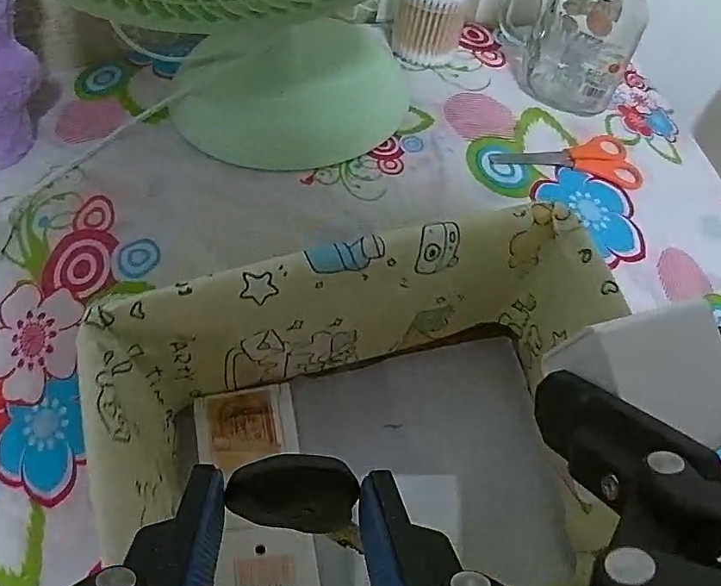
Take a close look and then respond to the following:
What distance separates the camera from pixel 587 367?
11.0 cm

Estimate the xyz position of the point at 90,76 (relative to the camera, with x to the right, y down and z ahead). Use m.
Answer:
(-0.217, -0.188, 0.374)

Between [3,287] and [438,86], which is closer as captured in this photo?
[3,287]

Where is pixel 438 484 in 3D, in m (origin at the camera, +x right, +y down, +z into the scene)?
(0.034, 0.078, 0.207)

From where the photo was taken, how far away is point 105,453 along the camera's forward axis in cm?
14.3

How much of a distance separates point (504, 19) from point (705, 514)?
0.405 m

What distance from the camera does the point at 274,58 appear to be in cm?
32.3

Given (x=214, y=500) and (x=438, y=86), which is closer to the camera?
(x=214, y=500)

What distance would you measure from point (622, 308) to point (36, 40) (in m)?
0.450

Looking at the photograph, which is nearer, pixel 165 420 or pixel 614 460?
pixel 614 460

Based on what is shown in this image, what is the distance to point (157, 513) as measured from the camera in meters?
0.162

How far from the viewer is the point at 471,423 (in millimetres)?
251

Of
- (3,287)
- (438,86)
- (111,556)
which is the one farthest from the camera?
(438,86)

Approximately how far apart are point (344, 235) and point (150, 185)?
5.11 inches

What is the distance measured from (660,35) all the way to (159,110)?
0.569m

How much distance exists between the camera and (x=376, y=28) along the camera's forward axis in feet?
1.392

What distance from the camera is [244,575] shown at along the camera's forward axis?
18.7 centimetres

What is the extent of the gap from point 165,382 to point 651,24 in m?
0.632

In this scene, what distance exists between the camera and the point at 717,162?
0.763 metres

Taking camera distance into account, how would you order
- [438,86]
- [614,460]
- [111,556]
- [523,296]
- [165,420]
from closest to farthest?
[614,460], [111,556], [165,420], [523,296], [438,86]

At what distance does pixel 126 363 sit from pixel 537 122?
0.342 m

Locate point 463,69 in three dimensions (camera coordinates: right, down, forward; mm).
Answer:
(89, -185, 407)

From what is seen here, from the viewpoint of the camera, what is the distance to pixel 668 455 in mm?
77
